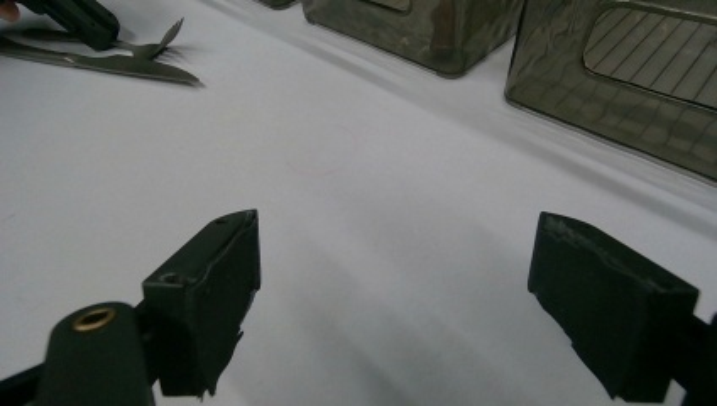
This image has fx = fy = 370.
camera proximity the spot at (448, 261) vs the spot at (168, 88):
the spot at (448, 261)
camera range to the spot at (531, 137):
18 centimeters
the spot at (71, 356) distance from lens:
5 centimeters
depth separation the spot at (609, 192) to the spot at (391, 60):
9 centimeters
